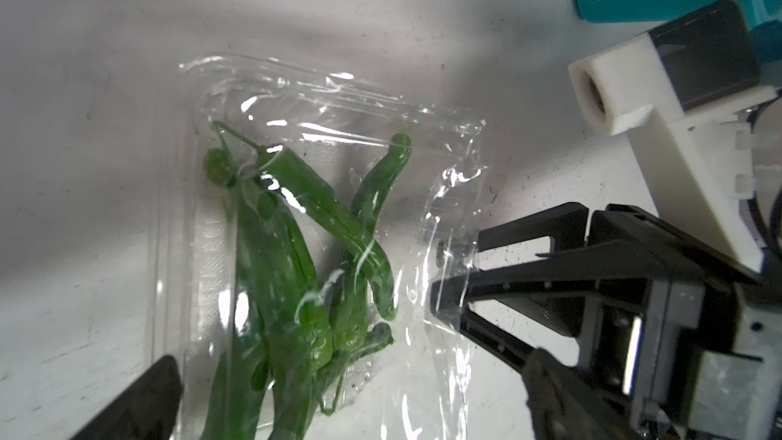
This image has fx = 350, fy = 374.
[request] Could you tell me how far to the left or right the peppers @ <284, 257> is from the fingers? (Unit: centimetres) A rough figure will do.
[reply] 3cm left.
[request] Tell me how much farther the gripper must advance to line up with the peppers @ <284, 257>. (Unit: centimetres) A rough figure will do.
[reply] Approx. 5cm.
